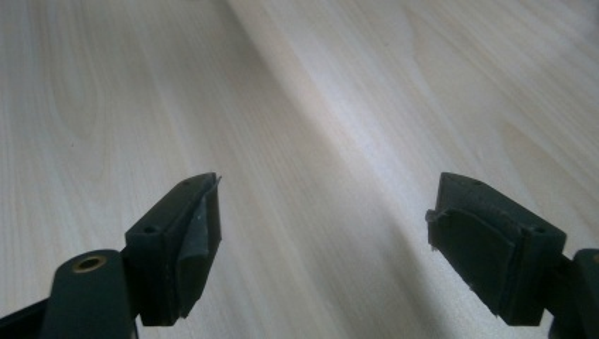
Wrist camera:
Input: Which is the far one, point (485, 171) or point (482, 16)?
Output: Point (482, 16).
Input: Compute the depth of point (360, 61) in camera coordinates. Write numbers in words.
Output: Seventeen centimetres.
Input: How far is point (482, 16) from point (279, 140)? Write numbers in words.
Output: Thirteen centimetres.
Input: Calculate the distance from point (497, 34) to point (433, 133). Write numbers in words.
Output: Seven centimetres.
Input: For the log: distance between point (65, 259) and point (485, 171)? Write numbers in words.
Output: Twenty centimetres.
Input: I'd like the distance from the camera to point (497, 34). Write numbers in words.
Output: Sixteen centimetres.
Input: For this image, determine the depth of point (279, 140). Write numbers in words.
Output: Sixteen centimetres.
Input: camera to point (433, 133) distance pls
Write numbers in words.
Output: Fifteen centimetres.
